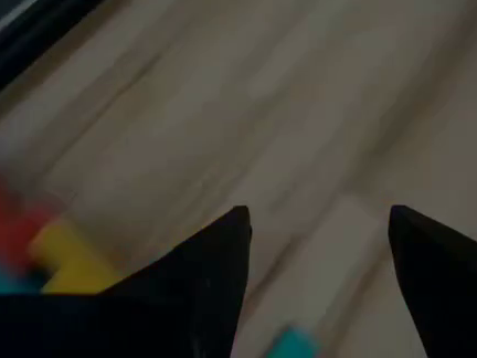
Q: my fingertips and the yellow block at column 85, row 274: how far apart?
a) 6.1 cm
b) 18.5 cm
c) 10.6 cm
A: b
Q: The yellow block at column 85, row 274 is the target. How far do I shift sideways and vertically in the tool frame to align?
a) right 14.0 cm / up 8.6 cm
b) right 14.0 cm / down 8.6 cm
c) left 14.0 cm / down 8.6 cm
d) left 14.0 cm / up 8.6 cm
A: c
